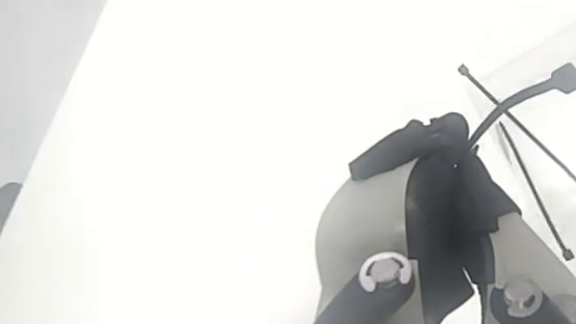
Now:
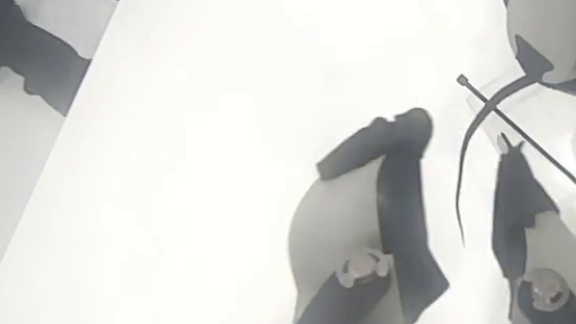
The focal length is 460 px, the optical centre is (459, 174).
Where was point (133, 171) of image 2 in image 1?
[137, 140]
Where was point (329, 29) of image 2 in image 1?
[336, 8]
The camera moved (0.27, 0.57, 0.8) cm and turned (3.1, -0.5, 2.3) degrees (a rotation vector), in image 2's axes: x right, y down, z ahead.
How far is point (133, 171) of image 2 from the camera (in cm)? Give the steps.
Same point in image 1: (137, 140)
Lens distortion: small
Corrected for the turn = (137, 140) rotated by (-3.1, 0.5, -2.3) degrees = (143, 178)
Parallax in x = 143 - 133 = 10 px
Pixels from centre = 143 - 459 = -316 px
Depth = (focal length * move right - pixels from centre * move ahead) / parallax = (460 * 0.27 - (-316) * 0.8) / 10 = (124.2 - (-252.8)) / 10 = 377 / 10 = 37.7 cm
